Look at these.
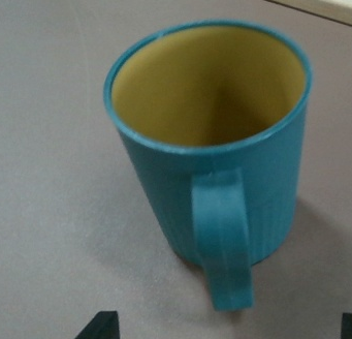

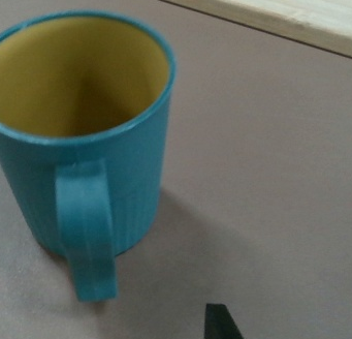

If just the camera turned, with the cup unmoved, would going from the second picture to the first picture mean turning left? yes
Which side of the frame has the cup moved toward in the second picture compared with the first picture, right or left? left
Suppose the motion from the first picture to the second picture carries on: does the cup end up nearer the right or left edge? left
